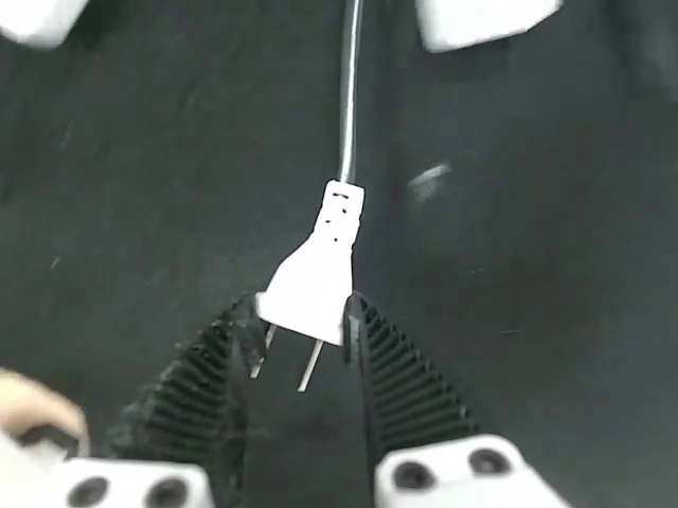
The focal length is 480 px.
Question: Now determine: the spot at pixel x=658, y=249 or the spot at pixel x=48, y=374, which is farther from the camera?
Answer: The spot at pixel x=658, y=249 is further.

Question: depth of the spot at pixel x=242, y=240
Answer: Depth: 16 centimeters.

Question: Quick sanity check: the spot at pixel x=393, y=72 more than 20 centimeters out from the camera?
Answer: No.

Question: From the camera's point of view, which is nearer: the spot at pixel x=600, y=424 or the spot at pixel x=413, y=46?
Answer: The spot at pixel x=413, y=46 is in front.

Question: What distance separates the spot at pixel x=192, y=283 from the camera?
Answer: 17 centimeters from the camera.

Question: Calculate the distance from the spot at pixel x=242, y=240 to the spot at pixel x=600, y=424.
Answer: It's about 19 centimeters.

